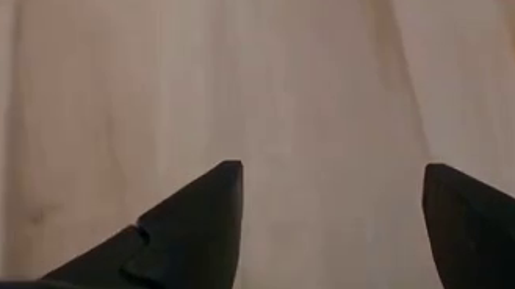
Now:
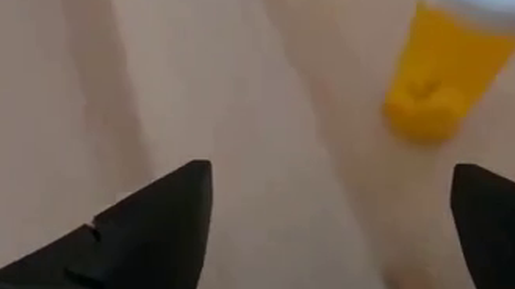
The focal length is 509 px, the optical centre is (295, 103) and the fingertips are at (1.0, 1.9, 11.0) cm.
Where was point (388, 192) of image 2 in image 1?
out of view
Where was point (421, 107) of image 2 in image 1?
out of view
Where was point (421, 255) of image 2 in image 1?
out of view
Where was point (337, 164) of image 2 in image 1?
[510, 37]
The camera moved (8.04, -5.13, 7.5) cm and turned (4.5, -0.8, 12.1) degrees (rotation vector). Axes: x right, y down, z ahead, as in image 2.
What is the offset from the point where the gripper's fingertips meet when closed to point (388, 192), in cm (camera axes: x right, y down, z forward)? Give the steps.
Same point in image 1: out of view, so can't triangulate
Depth ≈ 15.0 cm
Right of the camera = (x − centre x) × depth ÷ focal length = (388 − 295) × 15.0 ÷ 509 = 2.7 cm
Down from the camera = (y − centre y) × depth ÷ focal length = (192 − 103) × 15.0 ÷ 509 = 2.6 cm
Offset = (right, down, depth) − fingertips = (2.7, 2.6, 15.0) − (1.0, 1.9, 11.0) = (1.7, 0.7, 4.0) cm
Between the fingers? no
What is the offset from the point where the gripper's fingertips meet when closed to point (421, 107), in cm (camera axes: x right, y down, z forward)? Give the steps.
Same point in image 1: out of view, so can't triangulate
Depth ≈ 13.3 cm
Right of the camera = (x − centre x) × depth ÷ focal length = (421 − 295) × 13.3 ÷ 509 = 3.3 cm
Down from the camera = (y − centre y) × depth ÷ focal length = (107 − 103) × 13.3 ÷ 509 = 0.1 cm
Offset = (right, down, depth) − fingertips = (3.3, 0.1, 13.3) − (1.0, 1.9, 11.0) = (2.3, -1.8, 2.3) cm
Between the fingers? no
